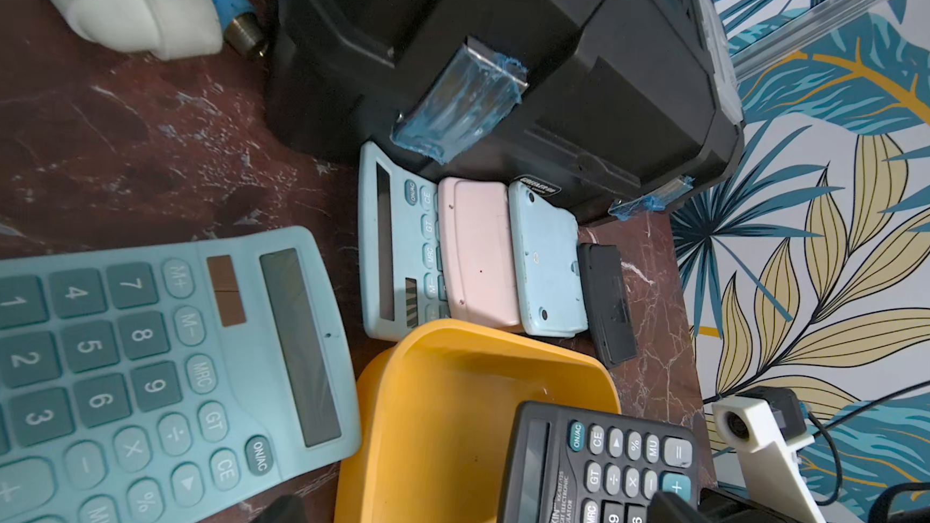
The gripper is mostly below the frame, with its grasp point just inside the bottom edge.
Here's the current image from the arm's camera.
> By how much should the gripper move forward to bring its tips level with the teal calculator at x=160, y=375?
67 mm ahead.
> By how much, and which way, is the teal calculator at x=160, y=375 off to the side of the gripper?
Close to 141 mm left.
> How far to the side of the end effector does the pink calculator at x=478, y=263 lie?
2 mm right.
> how far in front of the tool tip is the pink calculator at x=478, y=263, along the approach
205 mm forward.
